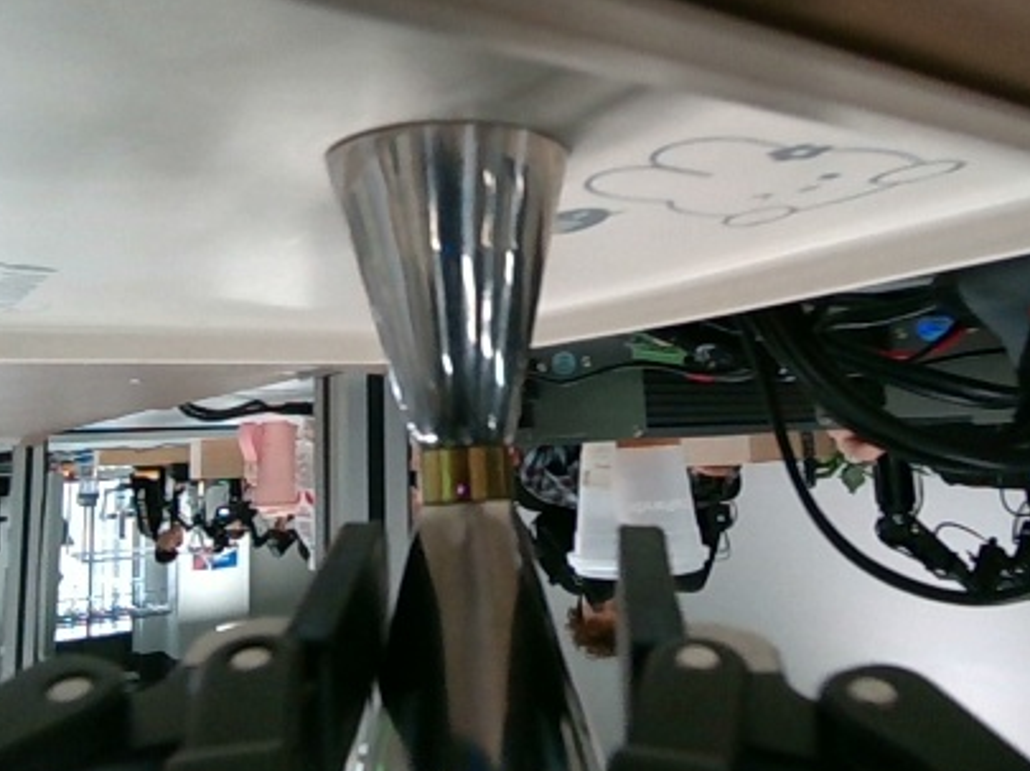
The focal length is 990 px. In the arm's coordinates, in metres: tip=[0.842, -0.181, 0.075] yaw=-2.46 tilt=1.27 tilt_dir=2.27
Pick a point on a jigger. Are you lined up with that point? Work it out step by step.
Jigger: pixel (487, 757)
Where the gripper would land if lowered straight down: (474, 181)
Error right in the picture ~ 0.001 m
Error up in the picture ~ 0.036 m (measured parallel to the ground, though from here the point appears below the landing spot)
Picture right, in the arm's axes = (cos(yaw), sin(yaw)) = (cos(-2.46), sin(-2.46)) = (-0.777, -0.630)
Picture up, in the arm's axes = (-sin(yaw), cos(yaw)) = (0.630, -0.777)
Move = error right * picture right + error up * picture up = 0.001 * (-0.777, -0.630) + 0.036 * (0.630, -0.777) = (0.022, -0.029) m
Goal = tip + move = (0.842, -0.181) + (0.022, -0.029) = (0.864, -0.210) m
Length of the move = sqrt(0.022**2 + (-0.029)**2) = 0.036 m
Lined up (within 0.02 m)? 0.036 >= 0.02, so no
